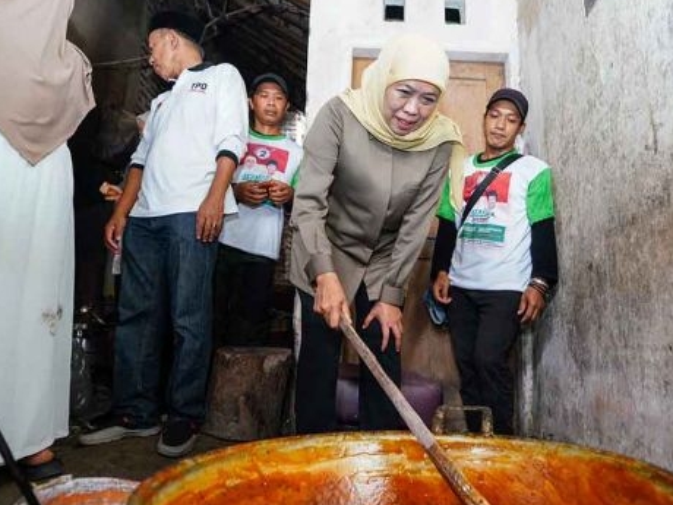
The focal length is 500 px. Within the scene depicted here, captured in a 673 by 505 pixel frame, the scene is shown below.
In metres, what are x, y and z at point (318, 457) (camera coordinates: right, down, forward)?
(-0.03, 0.37, 0.90)

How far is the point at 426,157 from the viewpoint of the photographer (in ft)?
6.87

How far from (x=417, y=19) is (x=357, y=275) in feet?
7.66

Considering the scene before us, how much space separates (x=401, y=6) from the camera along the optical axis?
3.62 m

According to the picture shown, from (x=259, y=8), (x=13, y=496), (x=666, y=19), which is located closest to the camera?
(x=666, y=19)

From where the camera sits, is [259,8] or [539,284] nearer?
[539,284]

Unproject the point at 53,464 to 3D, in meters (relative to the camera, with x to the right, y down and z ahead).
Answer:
(-1.10, 0.84, 2.11)

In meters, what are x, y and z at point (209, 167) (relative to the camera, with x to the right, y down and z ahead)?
(-0.64, -0.44, 2.66)

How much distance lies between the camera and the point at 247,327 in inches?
140

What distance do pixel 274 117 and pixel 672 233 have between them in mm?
2637

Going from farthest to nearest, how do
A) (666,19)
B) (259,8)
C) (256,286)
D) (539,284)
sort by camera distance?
(259,8)
(256,286)
(539,284)
(666,19)

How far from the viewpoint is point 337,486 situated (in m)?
0.92

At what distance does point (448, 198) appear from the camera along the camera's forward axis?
8.70ft

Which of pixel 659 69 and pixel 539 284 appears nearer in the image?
pixel 659 69

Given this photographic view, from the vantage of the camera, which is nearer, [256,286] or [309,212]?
[309,212]

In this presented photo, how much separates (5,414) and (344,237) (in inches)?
54.8

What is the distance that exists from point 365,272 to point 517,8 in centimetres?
260

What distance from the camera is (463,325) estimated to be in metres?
2.61

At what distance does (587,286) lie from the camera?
2.18 metres

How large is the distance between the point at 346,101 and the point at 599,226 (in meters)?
1.20

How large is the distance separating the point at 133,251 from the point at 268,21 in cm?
714

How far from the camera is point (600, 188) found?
2.04 metres

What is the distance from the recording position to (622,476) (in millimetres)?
783
